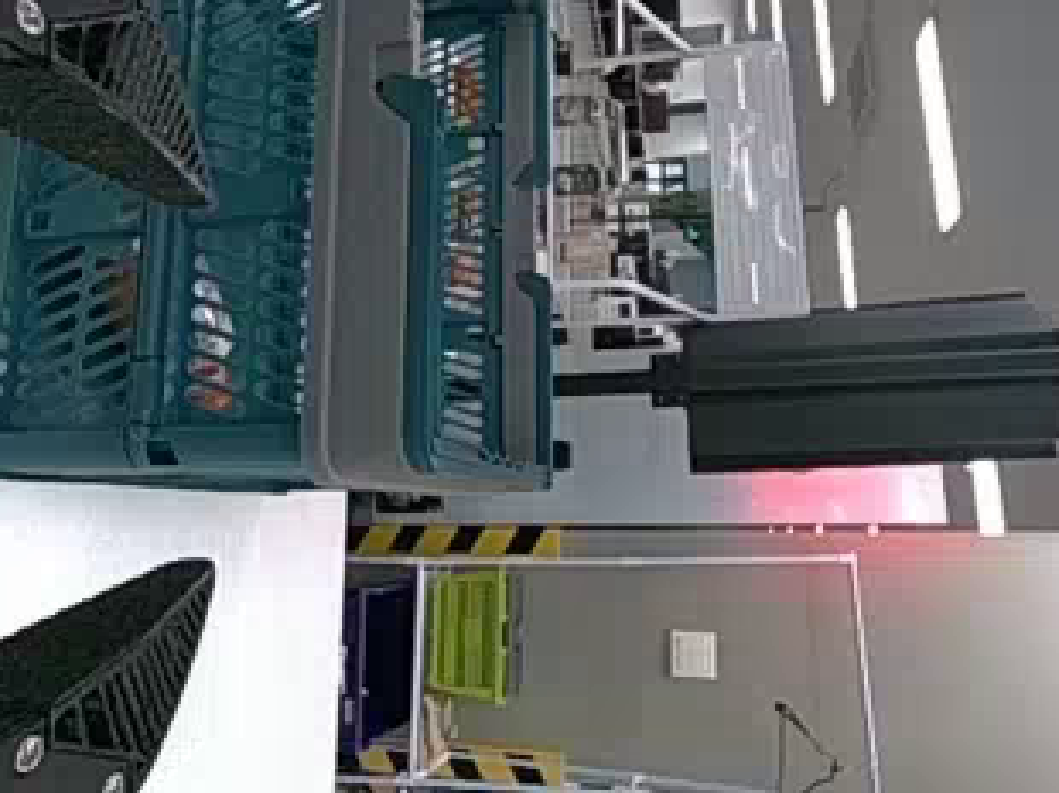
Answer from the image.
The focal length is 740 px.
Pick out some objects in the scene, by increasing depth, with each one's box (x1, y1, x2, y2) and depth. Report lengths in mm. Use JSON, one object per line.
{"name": "black metal post", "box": [557, 369, 656, 400], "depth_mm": 1524}
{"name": "green plastic bin", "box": [427, 571, 509, 704], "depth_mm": 1940}

